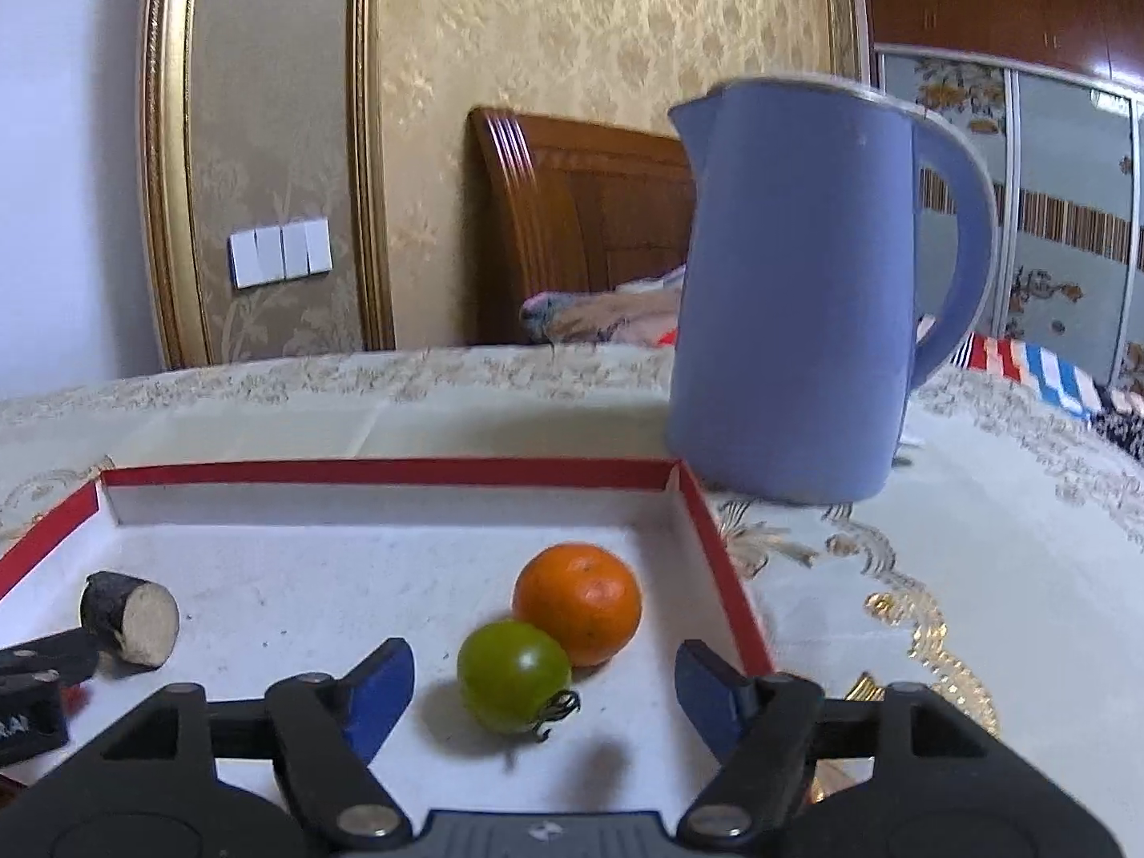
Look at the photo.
In a depth map where nearer surfaces are rendered brighter, which of the green fruit at (513, 674) or the blue kettle would appear darker? -> the blue kettle
If I poke the right side of the blue kettle, as seen in the image, does it move closer to the green fruit at (513, 674)? -> yes
Turn this photo 90° to the right: does the green fruit at (513, 674) end up below or above the blue kettle? -> above
Reading the picture as a north-up map, is the blue kettle further north than the green fruit at (513, 674)? -> yes
If a depth image from this camera shows near things brighter, would the blue kettle appear darker than the green fruit at (513, 674)? -> yes
If you crop this photo from the bottom edge upward, is the green fruit at (513, 674) the last of the two to be cut away, compared with the blue kettle? -> no
